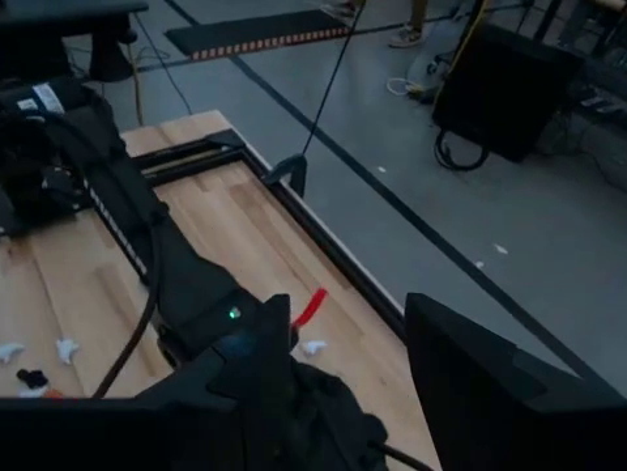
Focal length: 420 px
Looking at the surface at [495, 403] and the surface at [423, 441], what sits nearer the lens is the surface at [495, 403].
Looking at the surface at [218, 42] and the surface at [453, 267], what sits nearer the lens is the surface at [453, 267].
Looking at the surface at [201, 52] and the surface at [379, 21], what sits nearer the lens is the surface at [201, 52].
